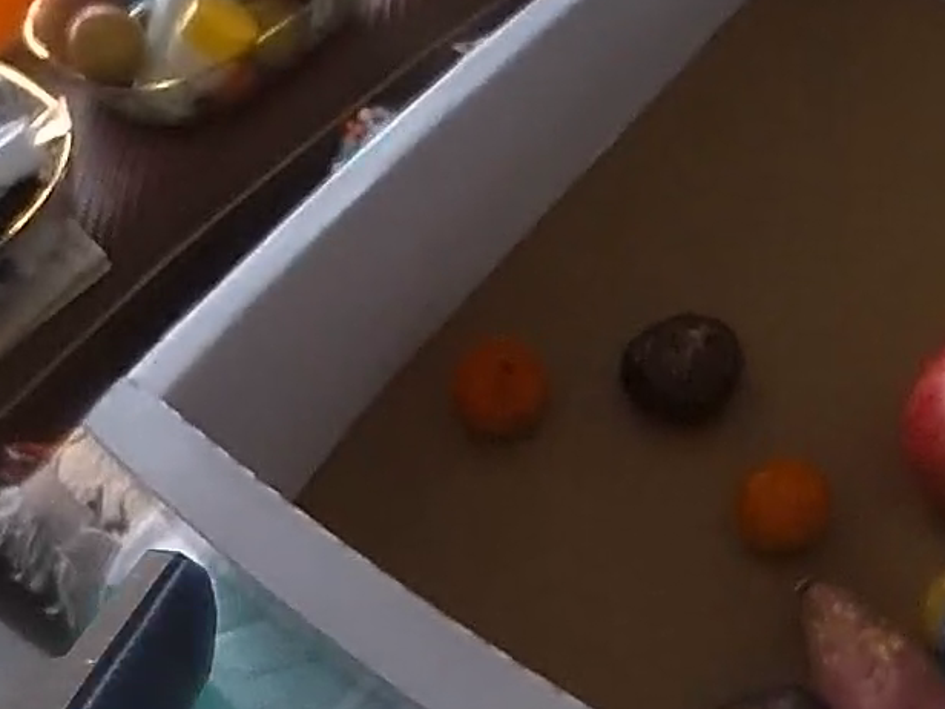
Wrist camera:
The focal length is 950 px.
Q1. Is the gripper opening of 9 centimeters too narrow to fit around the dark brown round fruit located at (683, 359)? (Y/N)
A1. N.

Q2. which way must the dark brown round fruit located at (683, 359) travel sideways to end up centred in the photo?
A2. left

